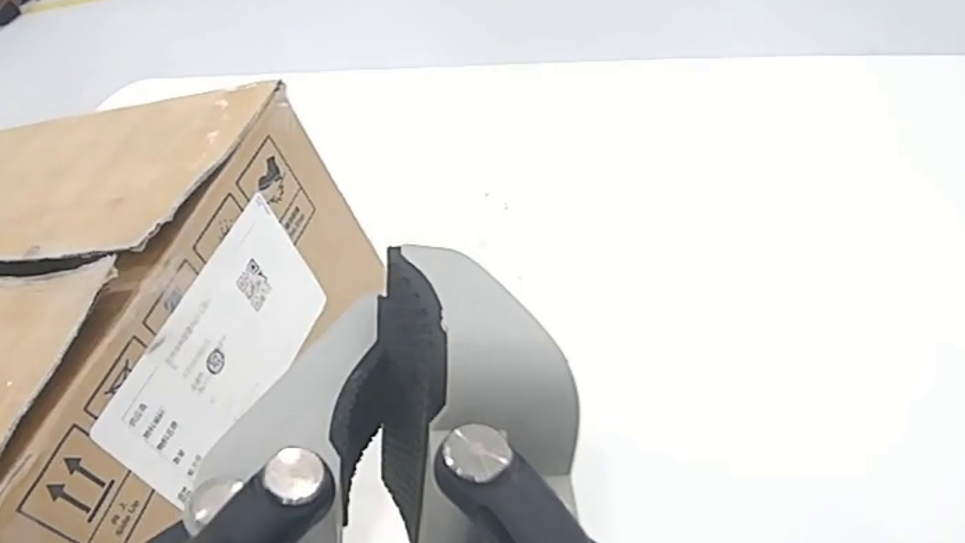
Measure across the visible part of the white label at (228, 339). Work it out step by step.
Actual span ≈ 12.7 cm
Opposite edges: (133, 472), (296, 247)
Apparent span = √((296 − 133)² + (472 − 247)²) = 278 px
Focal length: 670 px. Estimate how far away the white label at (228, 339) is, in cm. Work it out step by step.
Depth = focal length × actual span / apparent span = 670 × 12.7 / 278 = 30.6 cm
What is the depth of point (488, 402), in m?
0.096
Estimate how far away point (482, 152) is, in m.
0.489
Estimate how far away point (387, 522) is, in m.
0.328
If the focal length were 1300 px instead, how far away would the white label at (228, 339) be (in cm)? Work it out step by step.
Depth = focal length × actual span / apparent span = 1300 × 12.7 / 278 = 59.4 cm
